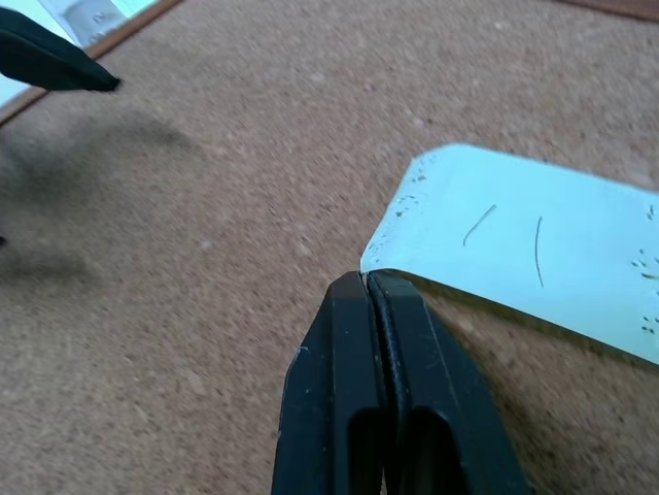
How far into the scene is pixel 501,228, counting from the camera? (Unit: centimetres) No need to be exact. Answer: approx. 11 centimetres
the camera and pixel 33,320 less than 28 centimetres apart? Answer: yes
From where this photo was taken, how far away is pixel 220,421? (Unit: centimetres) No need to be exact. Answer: approx. 11 centimetres
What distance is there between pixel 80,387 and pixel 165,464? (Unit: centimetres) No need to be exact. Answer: approx. 4 centimetres
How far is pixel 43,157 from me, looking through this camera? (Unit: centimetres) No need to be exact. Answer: approx. 20 centimetres
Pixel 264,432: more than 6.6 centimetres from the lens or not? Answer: yes
